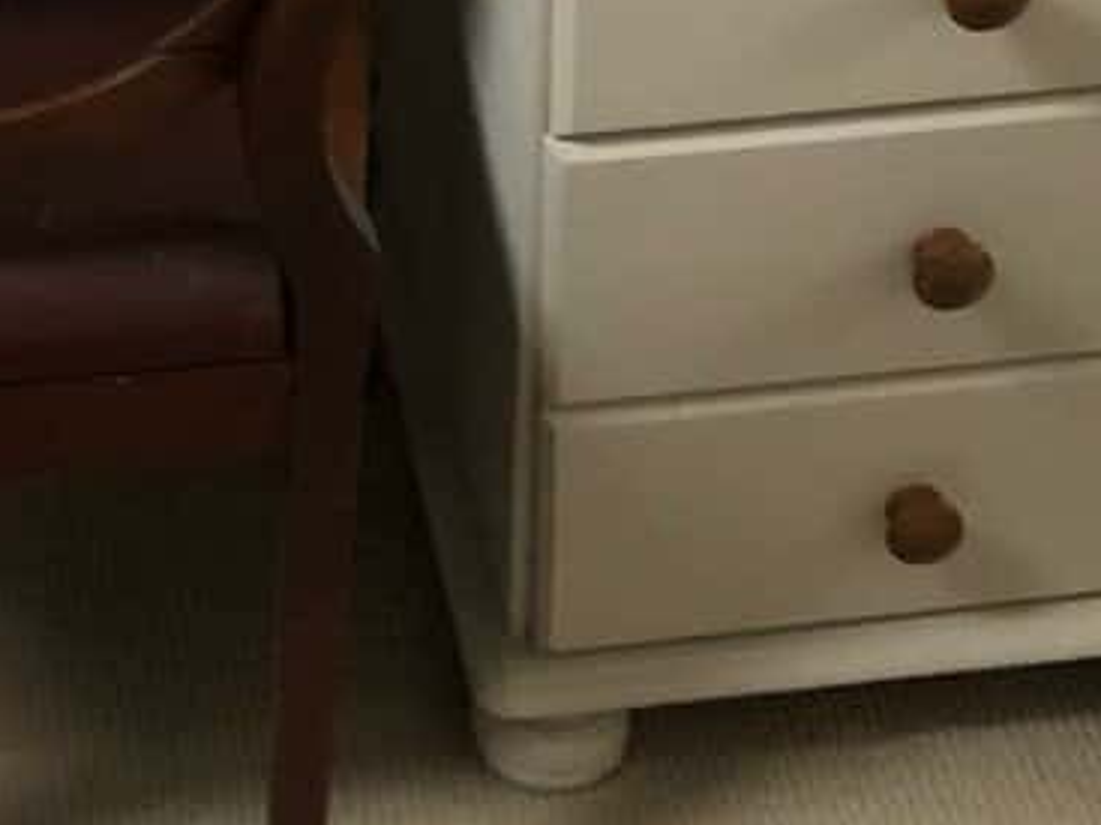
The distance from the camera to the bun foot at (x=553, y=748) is 8.4 ft.
